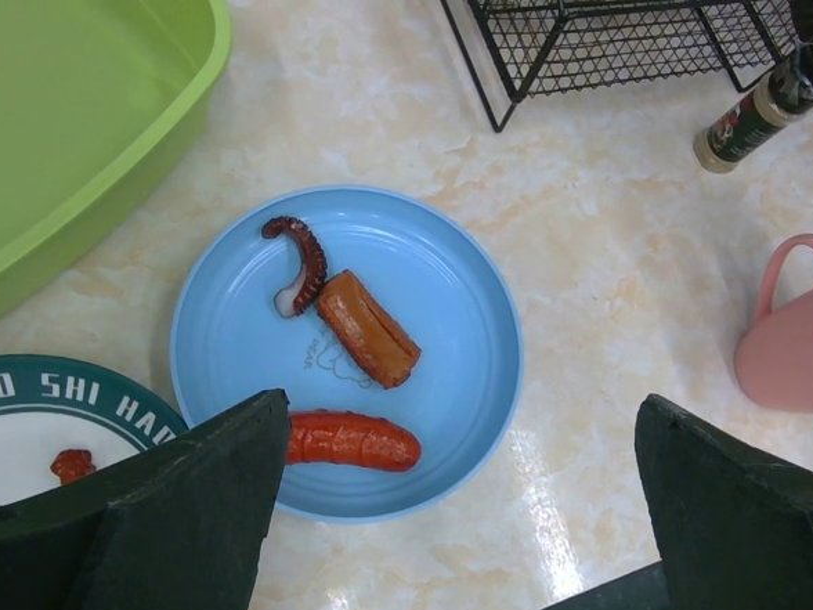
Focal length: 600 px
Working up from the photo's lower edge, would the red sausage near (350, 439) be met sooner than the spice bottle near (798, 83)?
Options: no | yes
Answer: yes
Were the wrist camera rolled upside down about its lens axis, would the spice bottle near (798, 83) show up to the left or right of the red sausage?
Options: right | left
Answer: left
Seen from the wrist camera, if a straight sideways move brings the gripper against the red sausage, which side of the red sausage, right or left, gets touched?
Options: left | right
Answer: right
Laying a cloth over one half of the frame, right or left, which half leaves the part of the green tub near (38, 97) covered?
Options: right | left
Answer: left
